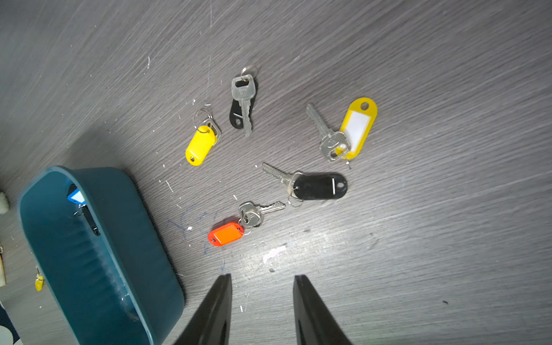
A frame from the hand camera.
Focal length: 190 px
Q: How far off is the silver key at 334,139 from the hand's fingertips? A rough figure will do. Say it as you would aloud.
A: one hundred twenty-four millimetres
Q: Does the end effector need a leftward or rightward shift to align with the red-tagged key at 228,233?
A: left
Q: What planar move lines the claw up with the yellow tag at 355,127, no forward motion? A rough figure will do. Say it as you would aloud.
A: right: seventy-three millimetres / up: forty-seven millimetres
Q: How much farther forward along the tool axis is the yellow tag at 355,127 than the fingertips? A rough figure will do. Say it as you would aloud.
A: one hundred one millimetres
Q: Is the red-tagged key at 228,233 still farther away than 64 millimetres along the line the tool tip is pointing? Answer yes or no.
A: yes
